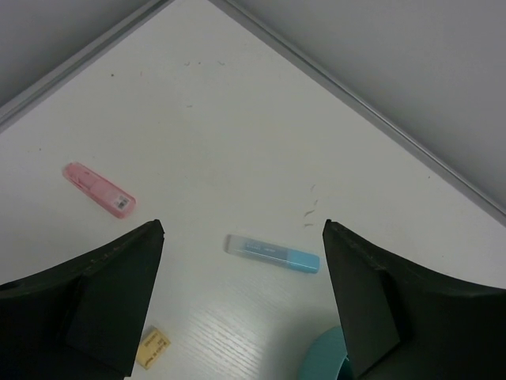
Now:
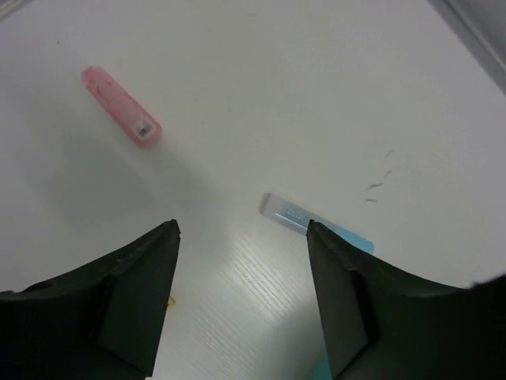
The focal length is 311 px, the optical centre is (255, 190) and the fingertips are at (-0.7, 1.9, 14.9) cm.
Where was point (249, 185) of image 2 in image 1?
[212, 231]
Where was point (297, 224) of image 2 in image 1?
[257, 253]
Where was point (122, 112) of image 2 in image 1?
[101, 193]
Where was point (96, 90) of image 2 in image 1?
[78, 180]
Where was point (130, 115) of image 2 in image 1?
[108, 194]
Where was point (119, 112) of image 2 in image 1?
[99, 193]
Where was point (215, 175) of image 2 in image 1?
[183, 228]
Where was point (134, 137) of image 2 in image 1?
[114, 210]
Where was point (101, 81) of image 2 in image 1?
[81, 173]
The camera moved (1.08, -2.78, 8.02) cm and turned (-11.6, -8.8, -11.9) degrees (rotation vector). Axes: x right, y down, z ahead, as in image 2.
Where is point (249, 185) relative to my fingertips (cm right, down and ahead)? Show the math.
Same point in image 1: (212, 231)
Lens distortion: small
Without the rotation = (212, 231) rotated by (11.6, 8.8, 11.9) degrees = (259, 163)
Parallax in y = 163 - 185 = -22 px
Pixels from centre = 163 - 190 = -27 px
Depth = (focal length · move down - pixels from centre · move ahead) / parallax = (311 · (-2.78) - (-27) · 8.02) / (-22) = (-864.58 - (-216.54)) / (-22) = -648.04 / (-22) = 29.5 cm
Right of the camera = (x - centre x) · depth / focal length = (249 - 255) · 29.5 / 311 = -0.6 cm
Down from the camera = (y - centre y) · depth / focal length = (185 - 190) · 29.5 / 311 = -0.5 cm
Offset = (right, down, depth) - fingertips = (-0.6, -0.5, 29.5) - (-0.7, 1.9, 14.9) = (0.1, -2.4, 14.6) cm
Between the fingers? no
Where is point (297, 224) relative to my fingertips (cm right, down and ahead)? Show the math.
Same point in image 1: (257, 253)
Lens distortion: small
Without the rotation = (257, 253) rotated by (11.6, 8.8, 11.9) degrees = (298, 194)
Parallax in y = 194 - 224 = -30 px
Pixels from centre = 194 - 190 = 4 px
Depth = (focal length · move down - pixels from centre · move ahead) / parallax = (311 · (-2.78) - 4 · 8.02) / (-30) = (-864.58 - 32.08) / (-30) = -896.66 / (-30) = 29.9 cm
Right of the camera = (x - centre x) · depth / focal length = (297 - 255) · 29.9 / 311 = 4.0 cm
Down from the camera = (y - centre y) · depth / focal length = (224 - 190) · 29.9 / 311 = 3.3 cm
Offset = (right, down, depth) - fingertips = (4.0, 3.3, 29.9) - (-0.7, 1.9, 14.9) = (4.7, 1.4, 15.0) cm
Between the fingers? no
